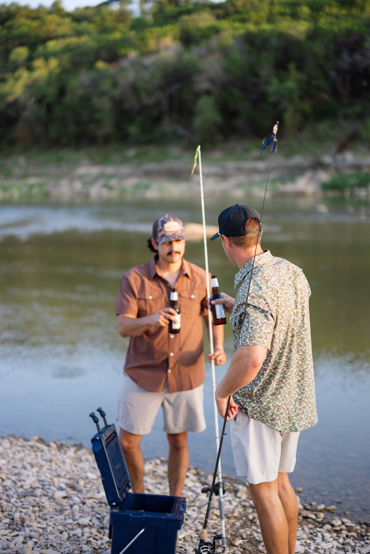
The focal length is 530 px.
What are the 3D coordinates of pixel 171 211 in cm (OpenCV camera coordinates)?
(-66, -317, 2561)

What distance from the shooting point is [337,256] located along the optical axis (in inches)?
539

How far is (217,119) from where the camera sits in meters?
52.9

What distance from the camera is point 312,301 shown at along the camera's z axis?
966cm

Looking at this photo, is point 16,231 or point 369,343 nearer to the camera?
point 369,343

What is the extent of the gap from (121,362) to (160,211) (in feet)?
64.5

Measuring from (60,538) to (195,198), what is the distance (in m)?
30.7

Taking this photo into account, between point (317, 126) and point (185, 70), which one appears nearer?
point (317, 126)

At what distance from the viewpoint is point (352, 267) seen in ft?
40.5

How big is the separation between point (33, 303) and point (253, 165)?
1279 inches

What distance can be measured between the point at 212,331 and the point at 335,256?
1051 centimetres

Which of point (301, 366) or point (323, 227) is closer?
point (301, 366)

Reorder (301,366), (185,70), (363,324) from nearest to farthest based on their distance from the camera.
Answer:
(301,366)
(363,324)
(185,70)

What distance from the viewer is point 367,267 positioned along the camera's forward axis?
1225 centimetres

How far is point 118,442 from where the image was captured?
10.4ft

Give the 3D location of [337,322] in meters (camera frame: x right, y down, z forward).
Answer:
(2.44, 0.72, 8.42)

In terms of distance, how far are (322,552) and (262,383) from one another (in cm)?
138

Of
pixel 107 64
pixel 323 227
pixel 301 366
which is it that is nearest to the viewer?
pixel 301 366

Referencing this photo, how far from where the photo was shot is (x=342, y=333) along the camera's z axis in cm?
795

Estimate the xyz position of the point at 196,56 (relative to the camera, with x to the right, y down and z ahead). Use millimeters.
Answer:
(1287, -25508, 61156)

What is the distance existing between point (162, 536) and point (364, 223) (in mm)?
18302

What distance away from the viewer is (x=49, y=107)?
73562 mm

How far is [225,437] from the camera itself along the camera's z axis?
201 inches
